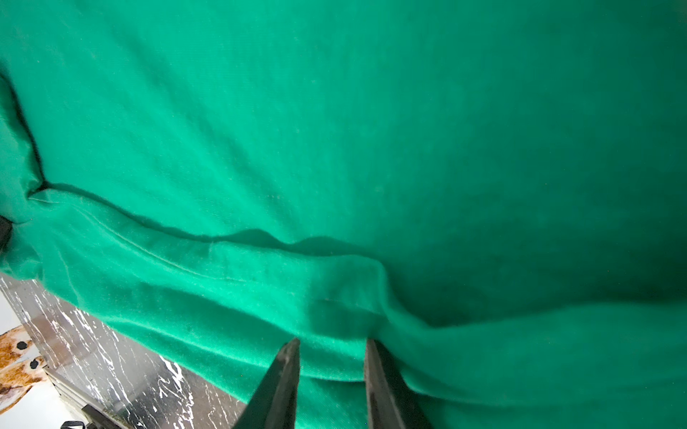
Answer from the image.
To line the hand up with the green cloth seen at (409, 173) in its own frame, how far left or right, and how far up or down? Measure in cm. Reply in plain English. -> Aligning the claw with the green cloth seen at (409, 173) in the gripper frame takes 2.3 centimeters to the right and 6.6 centimeters up.
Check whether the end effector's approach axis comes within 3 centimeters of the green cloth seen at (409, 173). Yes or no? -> no
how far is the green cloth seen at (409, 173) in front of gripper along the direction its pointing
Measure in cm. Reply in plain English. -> The axial distance from the jaws to the green cloth seen at (409, 173) is 1.1 centimeters.
